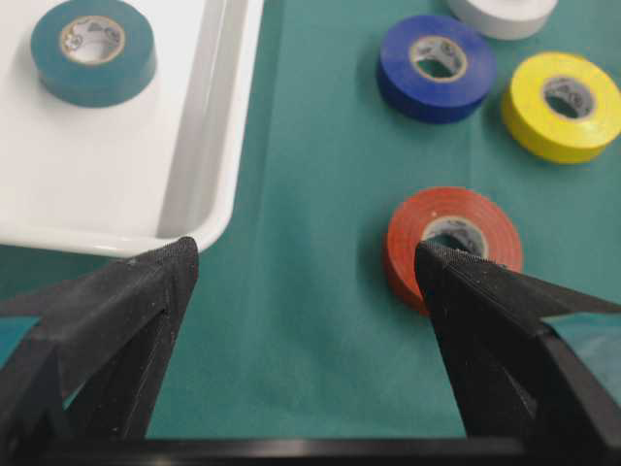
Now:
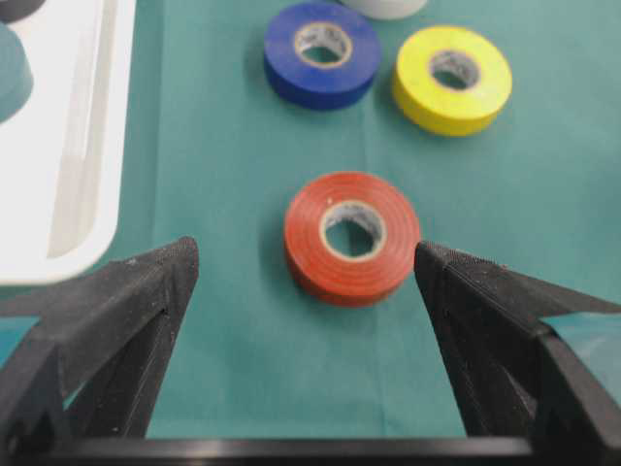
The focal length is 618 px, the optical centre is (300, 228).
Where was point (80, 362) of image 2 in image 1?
on the gripper
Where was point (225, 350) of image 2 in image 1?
[318, 348]
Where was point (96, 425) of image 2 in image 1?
on the gripper
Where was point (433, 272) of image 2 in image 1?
on the gripper
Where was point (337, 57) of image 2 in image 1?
[449, 72]
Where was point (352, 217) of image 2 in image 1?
[453, 233]
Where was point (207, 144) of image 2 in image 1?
[315, 145]
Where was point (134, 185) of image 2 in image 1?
[243, 178]
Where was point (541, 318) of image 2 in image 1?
on the gripper
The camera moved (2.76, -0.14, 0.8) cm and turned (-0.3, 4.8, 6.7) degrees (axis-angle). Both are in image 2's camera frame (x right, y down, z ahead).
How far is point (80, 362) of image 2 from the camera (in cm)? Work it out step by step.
Same point in image 1: it moves with the camera, so can't triangulate
Depth by eye ≈ 9.3 cm
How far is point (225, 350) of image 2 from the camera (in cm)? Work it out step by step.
Same point in image 1: (318, 348)
Lens distortion: small
With the camera's turn undone = (318, 348) rotated by (0.3, -4.8, -6.7) degrees = (280, 345)
Shift in x = 280 − 225 = 55 px
Pixels from centre = 280 − 300 = -20 px
Depth = (focal length × move right − pixels from centre × move ahead) / shift = (618 × 2.76 − (-20) × 0.8) / 55 = (1705.68 − (-16)) / 55 = 1721.68 / 55 = 31.3 cm
